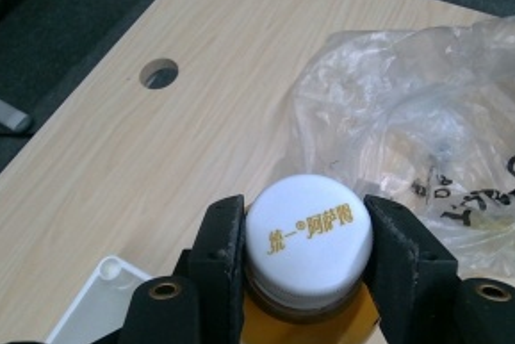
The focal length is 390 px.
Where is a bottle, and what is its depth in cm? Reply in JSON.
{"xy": [310, 314], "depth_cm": 9.3}
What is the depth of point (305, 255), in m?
0.087
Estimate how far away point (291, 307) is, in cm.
9.1
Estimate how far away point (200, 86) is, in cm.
46.3
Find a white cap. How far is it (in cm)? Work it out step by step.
Location: (309, 220)
Opposite edges: (309, 175), (309, 309)
Span in pixels = 309 - 175 = 134 px
Real span ≈ 3.2 cm
Distance = focal length * real span / span in pixels = 390 * 3.2 / 134 = 9.3 cm
